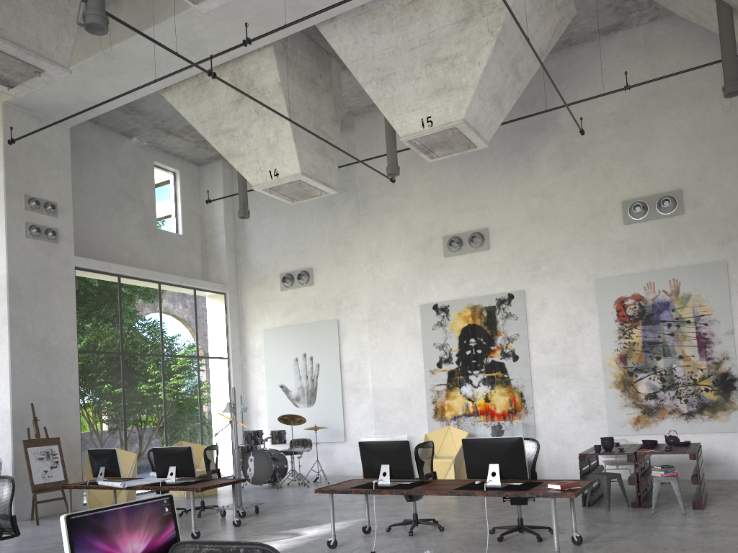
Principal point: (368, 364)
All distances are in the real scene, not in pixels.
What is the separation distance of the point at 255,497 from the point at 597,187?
9.07 meters

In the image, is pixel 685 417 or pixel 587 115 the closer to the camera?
pixel 685 417

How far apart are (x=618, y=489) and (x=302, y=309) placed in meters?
8.82

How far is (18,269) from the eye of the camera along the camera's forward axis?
1187 centimetres

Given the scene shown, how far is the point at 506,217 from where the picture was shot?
1319 cm

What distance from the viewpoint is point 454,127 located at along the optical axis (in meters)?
9.84

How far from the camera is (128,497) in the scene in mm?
12557

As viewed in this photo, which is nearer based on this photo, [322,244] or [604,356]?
[604,356]

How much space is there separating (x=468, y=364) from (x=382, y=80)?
19.7 feet

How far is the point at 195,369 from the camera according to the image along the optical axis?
3644cm

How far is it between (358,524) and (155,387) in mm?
26008

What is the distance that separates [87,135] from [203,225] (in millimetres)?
3787

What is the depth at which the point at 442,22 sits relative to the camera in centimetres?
942

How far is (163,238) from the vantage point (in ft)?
53.0

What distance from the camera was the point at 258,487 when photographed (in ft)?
47.0

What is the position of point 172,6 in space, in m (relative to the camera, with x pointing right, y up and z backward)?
(-3.01, 5.49, -9.70)

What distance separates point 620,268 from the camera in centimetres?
1206

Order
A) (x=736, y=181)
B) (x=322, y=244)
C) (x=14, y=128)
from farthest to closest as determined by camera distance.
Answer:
(x=322, y=244) > (x=14, y=128) > (x=736, y=181)

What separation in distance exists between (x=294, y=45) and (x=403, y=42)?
248cm

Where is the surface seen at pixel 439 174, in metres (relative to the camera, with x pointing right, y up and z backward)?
(1.57, 4.19, -13.96)

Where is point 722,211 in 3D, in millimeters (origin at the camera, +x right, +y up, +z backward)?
(6283, 2724, -11252)

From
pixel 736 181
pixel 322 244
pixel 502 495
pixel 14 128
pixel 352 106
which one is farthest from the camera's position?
pixel 322 244

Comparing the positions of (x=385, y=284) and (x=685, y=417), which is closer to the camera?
(x=685, y=417)
